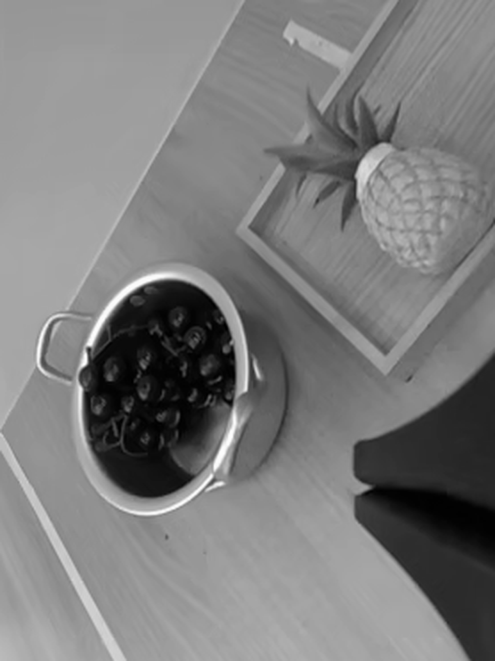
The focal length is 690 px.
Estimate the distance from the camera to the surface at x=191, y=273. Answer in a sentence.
That's 0.441 metres.

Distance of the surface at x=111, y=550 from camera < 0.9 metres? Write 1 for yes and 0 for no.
1

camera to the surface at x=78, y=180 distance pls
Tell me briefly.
Depth: 0.567 metres.

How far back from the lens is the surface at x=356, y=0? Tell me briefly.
0.489 metres or so.

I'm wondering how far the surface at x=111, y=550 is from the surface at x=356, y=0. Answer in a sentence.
That's roughly 0.440 metres.

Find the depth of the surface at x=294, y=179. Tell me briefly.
Somewhere near 0.478 metres.

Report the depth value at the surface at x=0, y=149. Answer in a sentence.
It's roughly 0.511 metres from the lens.

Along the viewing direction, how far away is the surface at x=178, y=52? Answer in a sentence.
It's about 0.553 metres away.

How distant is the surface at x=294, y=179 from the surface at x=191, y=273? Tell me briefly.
Roughly 0.100 metres.

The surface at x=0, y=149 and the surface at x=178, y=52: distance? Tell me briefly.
approx 0.157 metres

